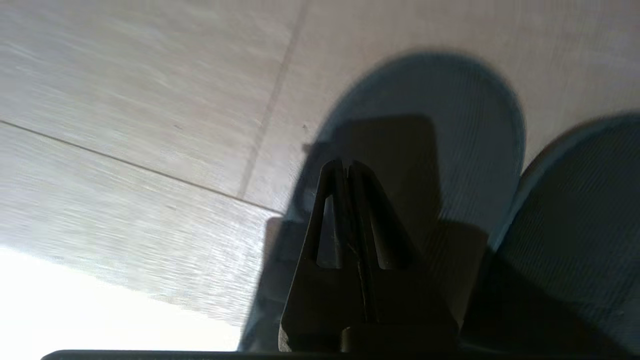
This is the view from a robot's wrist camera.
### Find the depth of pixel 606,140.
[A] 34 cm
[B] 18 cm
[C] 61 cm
B

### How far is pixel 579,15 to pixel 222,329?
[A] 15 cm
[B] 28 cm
B

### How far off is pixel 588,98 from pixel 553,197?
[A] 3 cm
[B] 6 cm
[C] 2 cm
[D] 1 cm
B

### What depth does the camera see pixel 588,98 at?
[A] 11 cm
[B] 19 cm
B

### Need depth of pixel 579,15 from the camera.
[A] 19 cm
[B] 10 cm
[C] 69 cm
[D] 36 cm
A

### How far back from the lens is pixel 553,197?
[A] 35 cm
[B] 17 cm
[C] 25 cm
B

